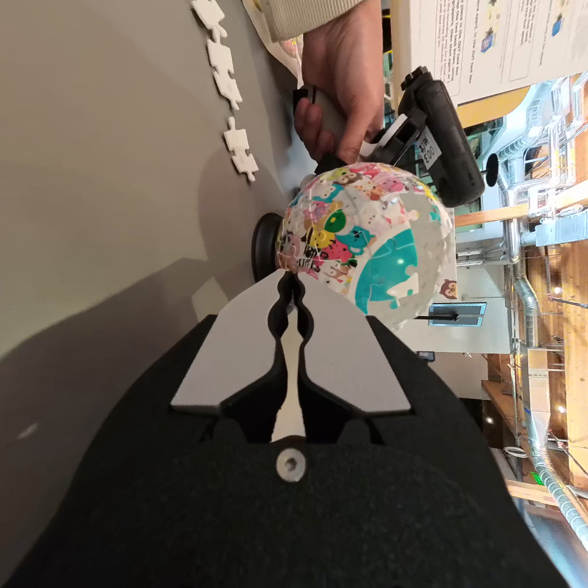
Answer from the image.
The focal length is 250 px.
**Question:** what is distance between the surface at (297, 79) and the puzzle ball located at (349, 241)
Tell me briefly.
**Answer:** Approximately 269 millimeters.

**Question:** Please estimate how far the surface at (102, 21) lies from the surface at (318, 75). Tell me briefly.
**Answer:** Best guess: 192 millimeters.

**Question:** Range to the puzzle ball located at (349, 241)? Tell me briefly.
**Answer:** Roughly 137 millimeters.

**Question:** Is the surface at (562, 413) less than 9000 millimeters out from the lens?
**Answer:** Yes

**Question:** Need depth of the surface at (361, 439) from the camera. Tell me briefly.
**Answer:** That's 56 millimeters.

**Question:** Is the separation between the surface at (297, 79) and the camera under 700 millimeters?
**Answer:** Yes

